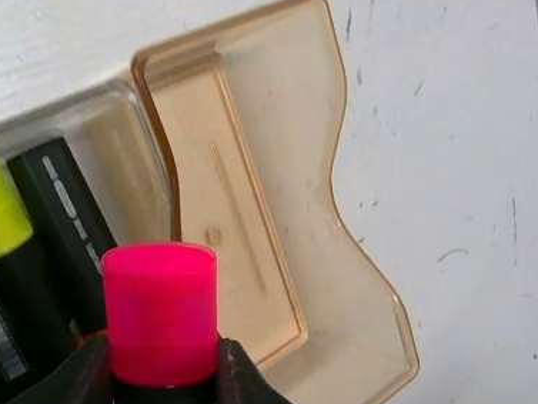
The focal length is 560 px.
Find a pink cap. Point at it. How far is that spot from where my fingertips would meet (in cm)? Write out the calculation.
Where the fingertips would meet: pixel (165, 349), depth ≈ 14.9 cm
Pink cap: pixel (160, 284), depth ≈ 12.1 cm
Forward = object depth − fingertip depth = 12.1 − 14.9 = -2.8 cm
Right of the fingertips ≈ 0.0 cm
Down from the fingertips ≈ -1.7 cm
Total distance = √(forward² + right² + down²) = √((-2.8)² + 0.0² + (-1.7)²) = 3.3 cm
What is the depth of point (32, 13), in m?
0.205
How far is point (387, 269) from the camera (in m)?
0.317
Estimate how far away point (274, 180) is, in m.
0.270
